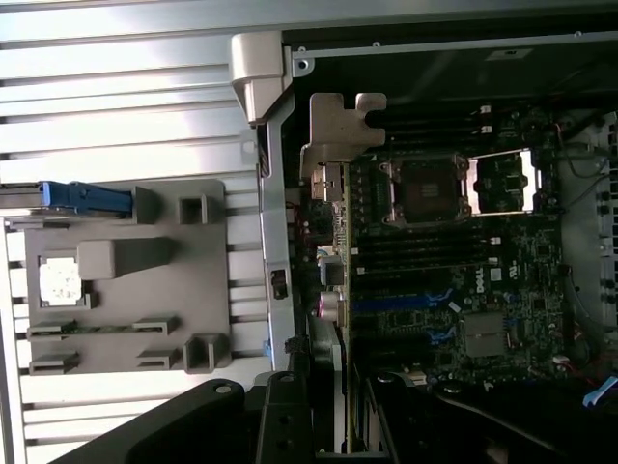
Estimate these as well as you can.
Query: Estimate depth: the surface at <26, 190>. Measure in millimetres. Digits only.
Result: 264
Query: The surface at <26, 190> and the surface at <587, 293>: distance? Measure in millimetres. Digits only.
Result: 542
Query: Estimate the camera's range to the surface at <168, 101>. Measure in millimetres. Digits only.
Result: 418
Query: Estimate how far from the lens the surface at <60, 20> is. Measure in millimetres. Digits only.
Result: 415
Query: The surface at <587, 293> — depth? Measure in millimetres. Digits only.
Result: 420
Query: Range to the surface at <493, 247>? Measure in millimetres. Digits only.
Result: 403
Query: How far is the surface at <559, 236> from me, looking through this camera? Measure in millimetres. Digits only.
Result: 410
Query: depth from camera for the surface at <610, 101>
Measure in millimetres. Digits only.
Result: 410
